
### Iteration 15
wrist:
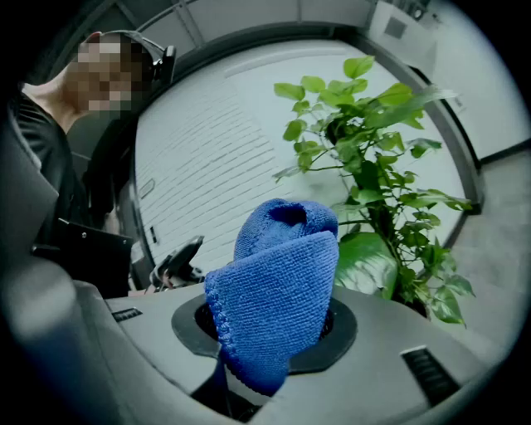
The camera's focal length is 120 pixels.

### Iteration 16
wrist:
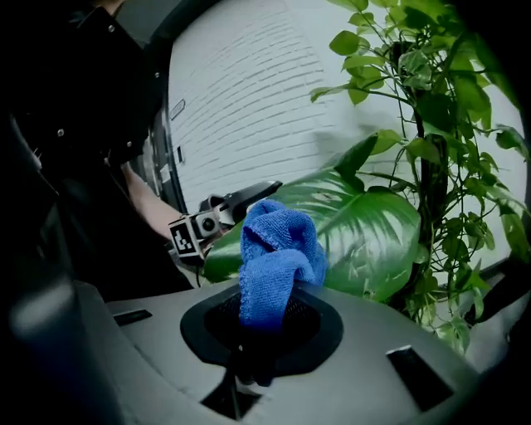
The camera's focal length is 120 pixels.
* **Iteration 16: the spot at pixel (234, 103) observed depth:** 670 mm.
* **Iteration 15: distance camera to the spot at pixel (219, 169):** 880 mm.
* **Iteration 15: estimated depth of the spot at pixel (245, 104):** 889 mm.
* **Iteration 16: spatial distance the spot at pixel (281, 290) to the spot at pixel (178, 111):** 1579 mm.
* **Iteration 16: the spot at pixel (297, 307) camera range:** 66 mm.
